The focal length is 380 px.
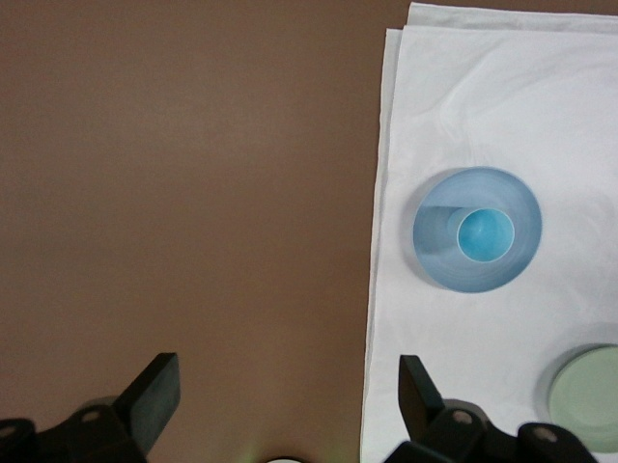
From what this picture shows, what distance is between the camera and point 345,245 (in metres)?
0.604

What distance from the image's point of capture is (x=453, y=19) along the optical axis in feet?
1.749

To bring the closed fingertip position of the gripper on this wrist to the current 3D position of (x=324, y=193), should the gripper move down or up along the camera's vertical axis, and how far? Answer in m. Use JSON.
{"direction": "up", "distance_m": 0.129}

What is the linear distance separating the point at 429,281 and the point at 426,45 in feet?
1.175

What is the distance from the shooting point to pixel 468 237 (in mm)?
578

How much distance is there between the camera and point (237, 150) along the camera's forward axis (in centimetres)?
58.1

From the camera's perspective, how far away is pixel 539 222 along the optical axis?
1.885ft

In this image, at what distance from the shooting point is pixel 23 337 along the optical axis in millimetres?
656

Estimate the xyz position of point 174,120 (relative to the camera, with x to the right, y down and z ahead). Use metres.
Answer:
(-0.213, -0.179, 0.575)

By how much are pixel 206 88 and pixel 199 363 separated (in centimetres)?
45.8

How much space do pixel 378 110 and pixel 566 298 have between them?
0.434 m

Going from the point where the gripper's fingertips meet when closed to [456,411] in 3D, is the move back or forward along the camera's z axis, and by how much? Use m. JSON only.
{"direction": "back", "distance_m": 0.052}

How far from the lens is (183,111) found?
57.2 cm

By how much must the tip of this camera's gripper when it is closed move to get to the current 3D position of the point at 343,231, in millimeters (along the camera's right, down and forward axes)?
(60, -68, 436)

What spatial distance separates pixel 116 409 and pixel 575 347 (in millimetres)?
729

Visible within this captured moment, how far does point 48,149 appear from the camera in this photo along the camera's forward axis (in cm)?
59.1

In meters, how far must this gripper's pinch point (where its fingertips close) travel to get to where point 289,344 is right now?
0.494

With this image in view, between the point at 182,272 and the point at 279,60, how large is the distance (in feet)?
1.212

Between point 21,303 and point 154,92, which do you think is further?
point 21,303

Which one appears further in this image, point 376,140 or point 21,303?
point 21,303

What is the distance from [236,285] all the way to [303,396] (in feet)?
0.765

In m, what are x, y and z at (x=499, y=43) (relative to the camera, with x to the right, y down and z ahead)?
(0.271, -0.278, 0.536)

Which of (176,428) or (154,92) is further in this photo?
(176,428)

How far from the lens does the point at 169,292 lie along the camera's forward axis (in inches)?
24.85

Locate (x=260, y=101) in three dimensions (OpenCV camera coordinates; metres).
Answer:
(-0.078, -0.203, 0.565)
